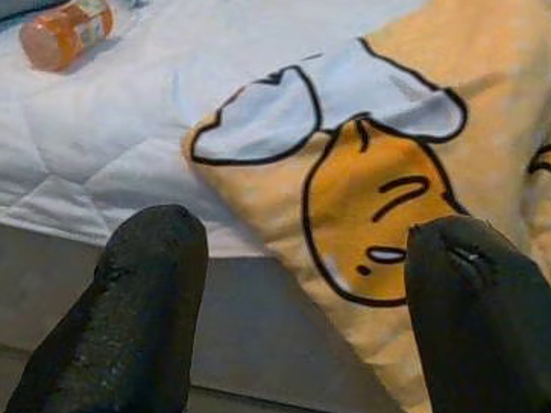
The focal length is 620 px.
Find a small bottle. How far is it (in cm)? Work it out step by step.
Pixel: (97, 14)
Endpoints: (72, 0), (98, 42)
Size in the image = sqrt((98 - 72)^2 + (42 - 0)^2) = 49 px
Physical size ≈ 4.9 cm
Depth = focal length * physical size / size in the image = 620 * 4.9 / 49 = 62.0 cm
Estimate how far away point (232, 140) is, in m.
0.486
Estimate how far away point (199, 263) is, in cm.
9.6
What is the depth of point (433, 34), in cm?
50.2
